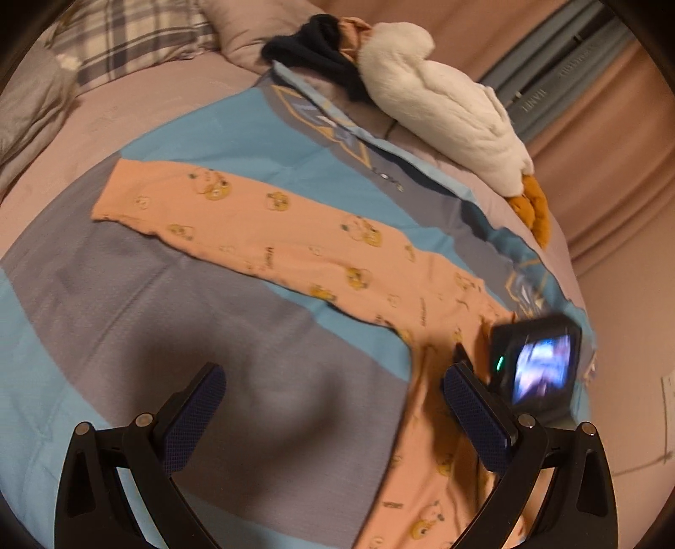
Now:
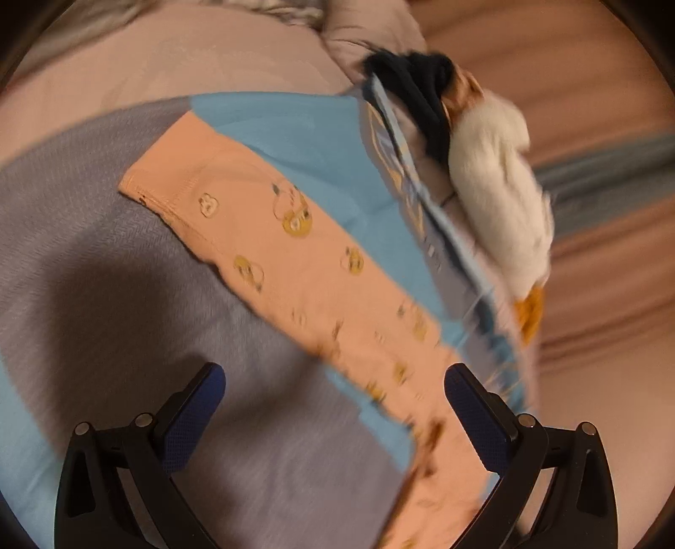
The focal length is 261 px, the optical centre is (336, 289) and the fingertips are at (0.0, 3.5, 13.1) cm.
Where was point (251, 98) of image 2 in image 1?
[161, 129]
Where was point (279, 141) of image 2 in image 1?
[191, 146]
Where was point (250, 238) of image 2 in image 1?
[179, 211]
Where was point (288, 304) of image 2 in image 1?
[216, 243]
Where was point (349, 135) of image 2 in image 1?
[256, 116]
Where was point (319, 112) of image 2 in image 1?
[226, 111]
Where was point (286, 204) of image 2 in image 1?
[203, 182]
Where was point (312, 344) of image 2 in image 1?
[244, 267]
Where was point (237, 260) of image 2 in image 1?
[171, 226]
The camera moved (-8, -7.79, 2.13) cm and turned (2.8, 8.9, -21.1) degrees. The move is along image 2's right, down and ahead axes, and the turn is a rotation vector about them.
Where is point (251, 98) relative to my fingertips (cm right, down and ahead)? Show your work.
In image 1: (161, 129)
Lens distortion: too large to triangulate
Estimated depth ≈ 16.4 cm
Right of the camera ≈ -7.0 cm
Down from the camera ≈ -15.7 cm
Offset = (right, down, depth) - fingertips = (-7.0, -15.7, 16.4) - (0.0, 3.5, 13.1) = (-7.0, -19.2, 3.3) cm
Between the fingers? no
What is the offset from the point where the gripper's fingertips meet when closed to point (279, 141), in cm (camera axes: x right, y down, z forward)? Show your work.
In image 1: (191, 146)
Lens distortion: too large to triangulate
Estimated depth ≈ 18.7 cm
Right of the camera ≈ -4.7 cm
Down from the camera ≈ -12.2 cm
Offset = (right, down, depth) - fingertips = (-4.7, -12.2, 18.7) - (0.0, 3.5, 13.1) = (-4.7, -15.7, 5.6) cm
Between the fingers? no
